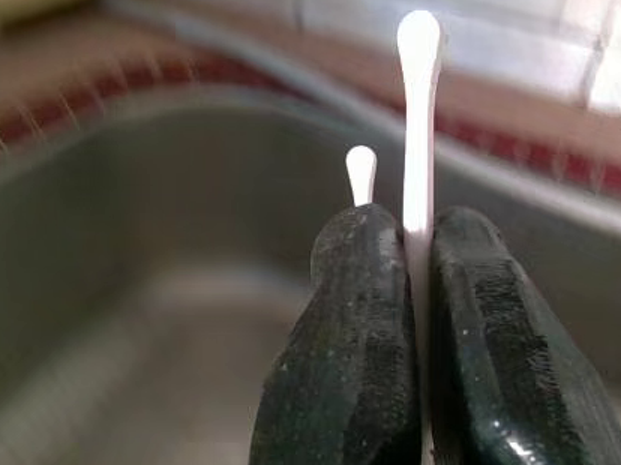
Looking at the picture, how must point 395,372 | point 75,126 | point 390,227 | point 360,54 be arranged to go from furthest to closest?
1. point 360,54
2. point 75,126
3. point 390,227
4. point 395,372

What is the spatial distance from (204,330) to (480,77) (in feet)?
0.768

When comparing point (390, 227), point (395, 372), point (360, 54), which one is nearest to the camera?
point (395, 372)

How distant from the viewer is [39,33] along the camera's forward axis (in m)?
0.364

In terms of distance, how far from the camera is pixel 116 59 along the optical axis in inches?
13.78

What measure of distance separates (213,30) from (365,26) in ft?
0.312

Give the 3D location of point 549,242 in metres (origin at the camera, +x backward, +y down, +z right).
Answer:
(-0.291, 0.005, 0.118)

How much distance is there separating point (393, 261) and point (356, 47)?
1.110ft

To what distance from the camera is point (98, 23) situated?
1.251 ft

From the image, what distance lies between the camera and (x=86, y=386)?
35.4cm

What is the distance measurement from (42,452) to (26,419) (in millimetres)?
19

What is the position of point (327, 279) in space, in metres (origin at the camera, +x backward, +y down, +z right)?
(-0.074, 0.006, 0.002)

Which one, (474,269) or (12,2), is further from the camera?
(12,2)

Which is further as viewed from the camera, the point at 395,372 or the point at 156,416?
the point at 156,416

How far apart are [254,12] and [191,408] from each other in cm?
25.7

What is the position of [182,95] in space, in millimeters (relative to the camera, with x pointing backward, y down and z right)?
(-337, -75, -70)

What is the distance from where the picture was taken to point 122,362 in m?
0.368

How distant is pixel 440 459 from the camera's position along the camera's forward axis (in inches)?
2.64

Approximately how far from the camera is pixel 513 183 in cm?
28.8

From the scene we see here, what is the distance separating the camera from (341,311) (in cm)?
6.7

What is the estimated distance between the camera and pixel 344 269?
2.90 inches

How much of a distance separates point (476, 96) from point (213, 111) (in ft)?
0.498
